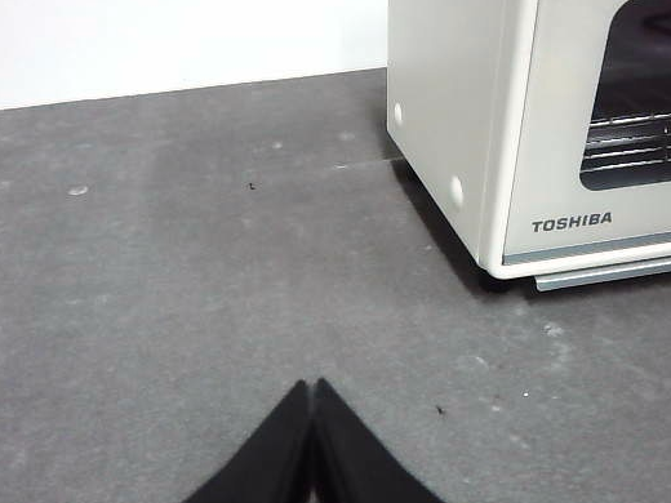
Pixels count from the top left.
Prompt: how far left or right do the fingers have to go to be in line with the oven @ column 561, row 114
Response: Centering the tool tip on the oven @ column 561, row 114 calls for a sideways translation of 106 mm to the right.

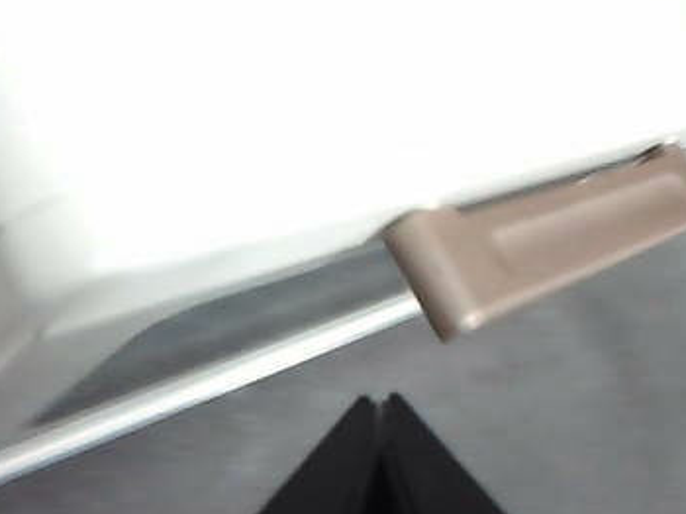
Prompt: how far left or right do the fingers have to go to be in line with the handle @ column 565, row 242
Response: Centering the tool tip on the handle @ column 565, row 242 calls for a sideways translation of 43 mm to the right.

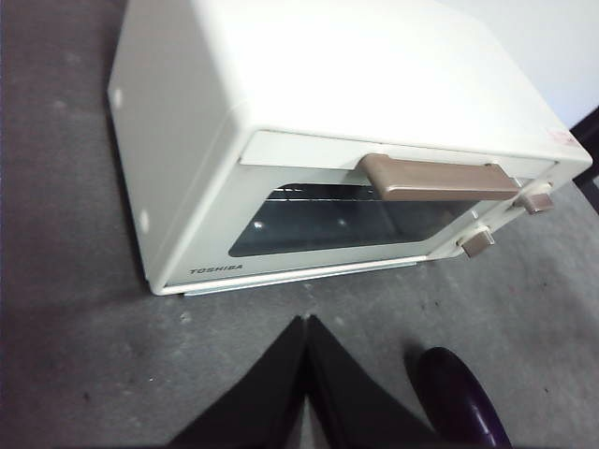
Prompt: how far left or right do the fingers have to go to be in line with the eggplant @ column 460, row 398
Response: Centering the tool tip on the eggplant @ column 460, row 398 calls for a sideways translation of 130 mm to the right.

